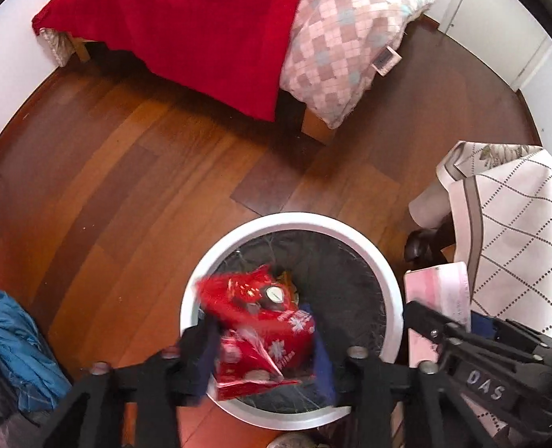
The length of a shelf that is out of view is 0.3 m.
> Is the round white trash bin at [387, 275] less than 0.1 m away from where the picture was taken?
No.
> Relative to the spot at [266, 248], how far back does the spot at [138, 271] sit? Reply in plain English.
With the spot at [266, 248] set to zero depth, the spot at [138, 271] sits at 0.189 m.
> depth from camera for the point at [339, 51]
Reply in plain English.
The depth of the point at [339, 51] is 0.317 m.
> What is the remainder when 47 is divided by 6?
The remainder is 5.
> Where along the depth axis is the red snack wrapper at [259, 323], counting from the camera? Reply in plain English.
The distance between the lens and the red snack wrapper at [259, 323] is 0.086 m.
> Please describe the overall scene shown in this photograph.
The photograph looks down on an indoor room with a reddish-brown wooden floor. A round container with a pale rim and a dark interior stands in the lower centre, with a blurred red item over it and dark gripper parts in the foreground. Red and patterned fabrics hang at the top, and a checked cloth is visible on the right.
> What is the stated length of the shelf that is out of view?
The stated length of the shelf is 0.3 m.
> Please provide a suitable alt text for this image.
A dark robotic gripper and a red item appear above a round, pale-rimmed container on a wooden floor.
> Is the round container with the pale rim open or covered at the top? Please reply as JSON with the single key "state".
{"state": "open"}
